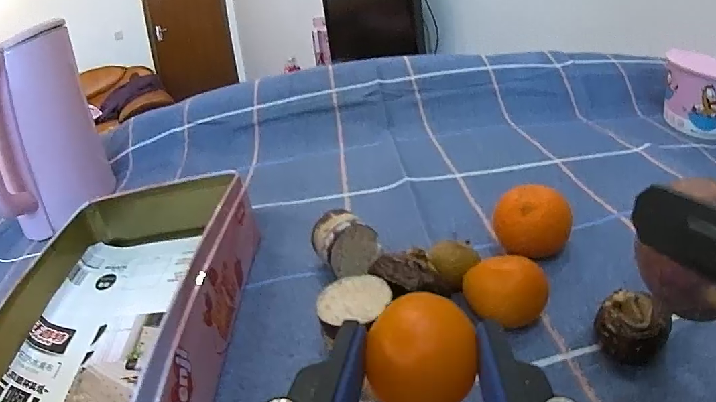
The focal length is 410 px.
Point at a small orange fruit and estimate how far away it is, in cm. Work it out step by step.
Pixel: (533, 218)
Edge pixels: (493, 212), (571, 228)
Apparent size = sqrt((571 - 493)^2 + (228 - 212)^2) = 80 px
Actual size ≈ 4.5 cm
Depth = focal length * actual size / apparent size = 410 * 4.5 / 80 = 23.1 cm
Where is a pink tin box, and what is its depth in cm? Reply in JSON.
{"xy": [195, 203], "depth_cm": 26.1}
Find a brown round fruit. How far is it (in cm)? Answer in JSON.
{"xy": [686, 294], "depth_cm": 10.4}
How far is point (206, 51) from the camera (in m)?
3.60
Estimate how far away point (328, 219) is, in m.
0.23
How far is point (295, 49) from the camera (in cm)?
280.0
